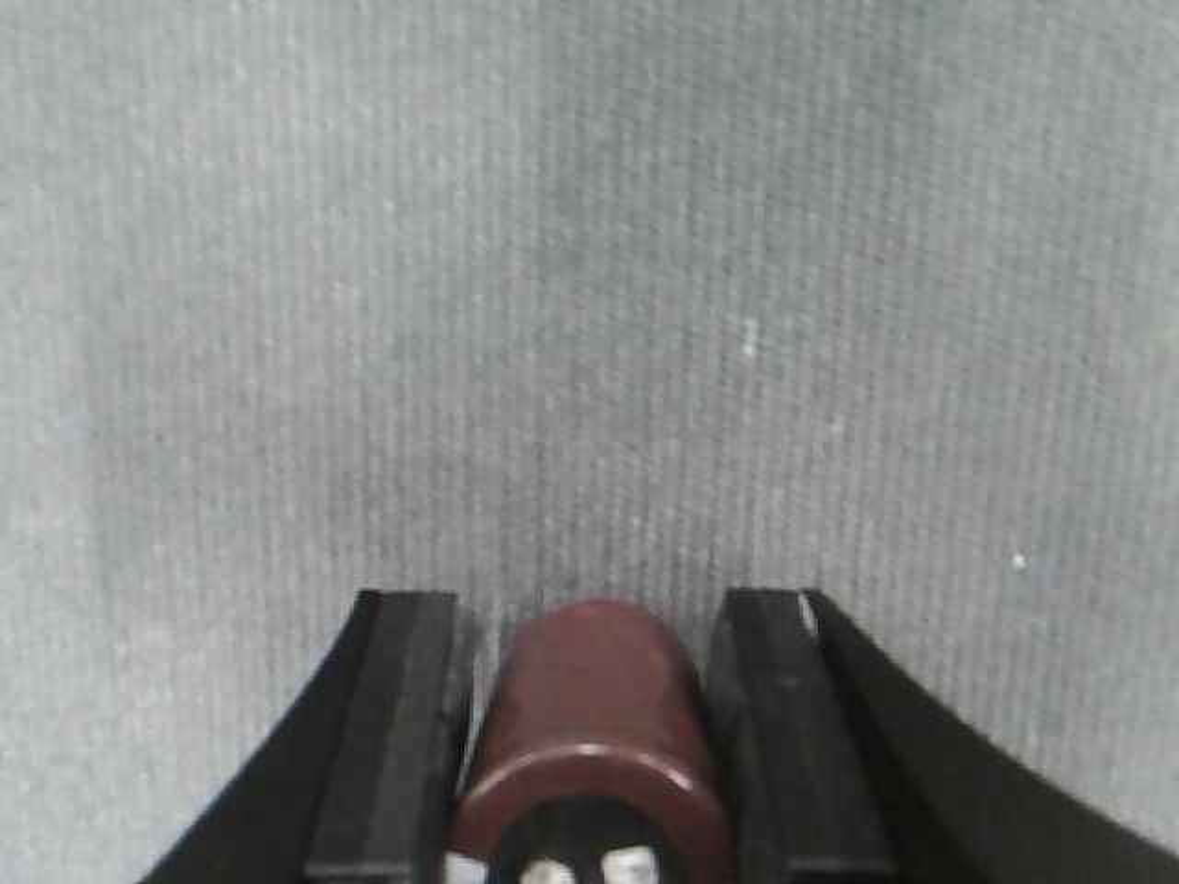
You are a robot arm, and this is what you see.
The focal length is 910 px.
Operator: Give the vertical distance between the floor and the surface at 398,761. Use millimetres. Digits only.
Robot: 47
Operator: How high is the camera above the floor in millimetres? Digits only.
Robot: 122
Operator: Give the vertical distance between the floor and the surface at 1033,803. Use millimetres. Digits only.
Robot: 55
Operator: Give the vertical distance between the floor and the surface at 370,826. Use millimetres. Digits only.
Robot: 55
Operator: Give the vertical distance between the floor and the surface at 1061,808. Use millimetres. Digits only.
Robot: 55
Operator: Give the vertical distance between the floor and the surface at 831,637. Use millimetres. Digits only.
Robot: 26
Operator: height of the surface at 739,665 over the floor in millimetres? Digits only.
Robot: 27
